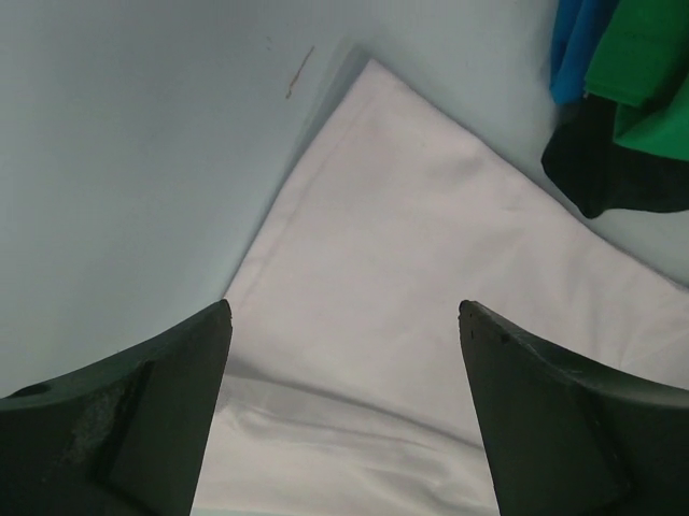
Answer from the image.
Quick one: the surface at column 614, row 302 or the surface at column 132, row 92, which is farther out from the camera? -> the surface at column 614, row 302
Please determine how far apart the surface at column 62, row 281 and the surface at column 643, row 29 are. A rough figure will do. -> 28 cm
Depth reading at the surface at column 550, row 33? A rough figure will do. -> 22 cm
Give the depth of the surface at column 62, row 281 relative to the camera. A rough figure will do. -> 21 cm
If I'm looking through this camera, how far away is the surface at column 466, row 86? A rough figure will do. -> 22 cm
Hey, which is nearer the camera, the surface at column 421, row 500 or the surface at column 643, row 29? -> the surface at column 643, row 29
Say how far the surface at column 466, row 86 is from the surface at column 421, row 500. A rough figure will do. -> 35 cm
